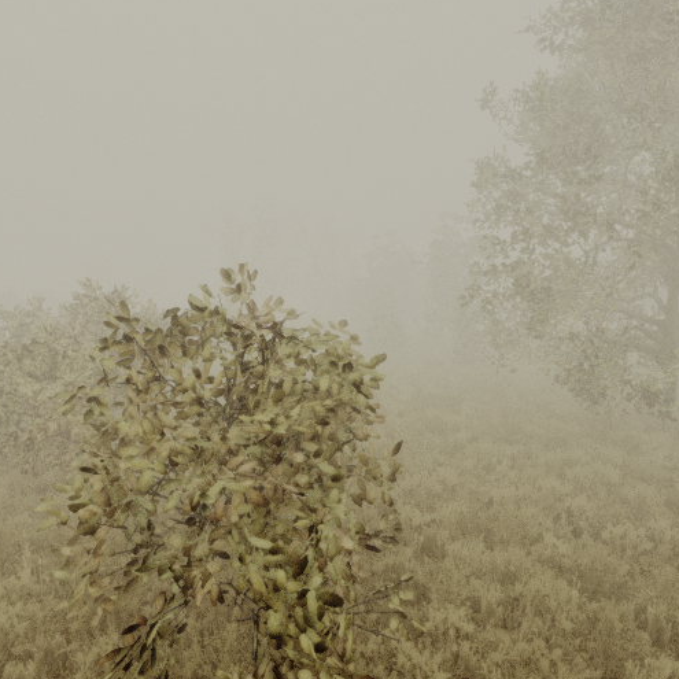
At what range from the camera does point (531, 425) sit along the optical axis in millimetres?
10798

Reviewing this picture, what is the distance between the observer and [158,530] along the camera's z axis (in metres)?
5.43

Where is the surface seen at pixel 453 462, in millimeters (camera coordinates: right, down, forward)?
(2205, 2435, 8789)

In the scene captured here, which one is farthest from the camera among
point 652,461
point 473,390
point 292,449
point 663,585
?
point 473,390

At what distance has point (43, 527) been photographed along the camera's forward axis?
3.39 meters

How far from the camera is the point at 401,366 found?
1864cm

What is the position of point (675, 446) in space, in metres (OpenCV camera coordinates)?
(7.34, 2.36, 10.18)

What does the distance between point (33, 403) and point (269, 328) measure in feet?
21.0

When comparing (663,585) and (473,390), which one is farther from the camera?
(473,390)

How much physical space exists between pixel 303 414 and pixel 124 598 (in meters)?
2.91

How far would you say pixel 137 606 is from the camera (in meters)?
4.67

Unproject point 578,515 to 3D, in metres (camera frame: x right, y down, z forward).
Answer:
(3.63, 2.70, 6.99)

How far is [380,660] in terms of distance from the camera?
4320 mm

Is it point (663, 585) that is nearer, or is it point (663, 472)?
point (663, 585)

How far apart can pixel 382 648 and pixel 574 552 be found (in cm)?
357

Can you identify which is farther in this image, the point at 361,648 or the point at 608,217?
the point at 608,217

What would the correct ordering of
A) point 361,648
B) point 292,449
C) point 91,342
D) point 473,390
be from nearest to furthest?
point 292,449 < point 361,648 < point 91,342 < point 473,390

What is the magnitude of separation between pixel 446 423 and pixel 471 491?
3.84 meters

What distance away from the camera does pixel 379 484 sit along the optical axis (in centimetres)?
396

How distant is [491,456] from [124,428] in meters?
8.13

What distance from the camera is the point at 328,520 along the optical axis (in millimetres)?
3149

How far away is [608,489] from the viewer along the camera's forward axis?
832 cm
